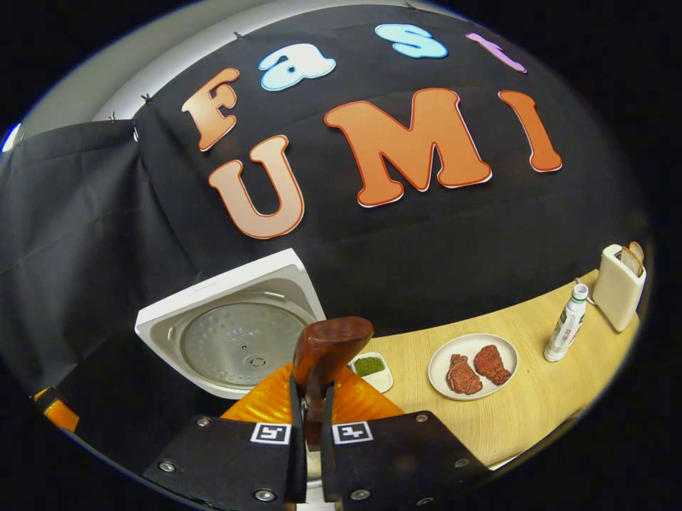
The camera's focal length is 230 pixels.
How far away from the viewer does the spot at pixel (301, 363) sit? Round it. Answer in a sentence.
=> The spot at pixel (301, 363) has a depth from the camera of 8 cm.
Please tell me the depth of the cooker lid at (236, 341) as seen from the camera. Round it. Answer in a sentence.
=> The depth of the cooker lid at (236, 341) is 24 cm.
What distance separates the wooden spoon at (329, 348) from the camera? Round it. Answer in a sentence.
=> In this image, the depth of the wooden spoon at (329, 348) is roughly 7 cm.
